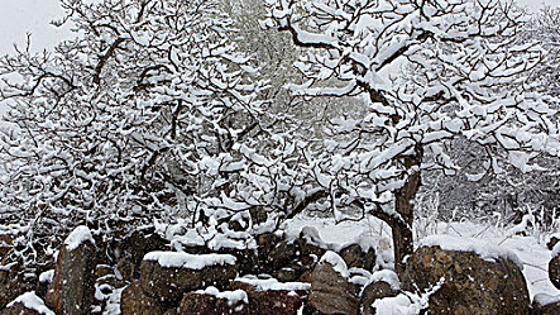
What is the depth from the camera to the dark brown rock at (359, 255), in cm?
482.4
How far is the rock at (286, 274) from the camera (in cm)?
502.0
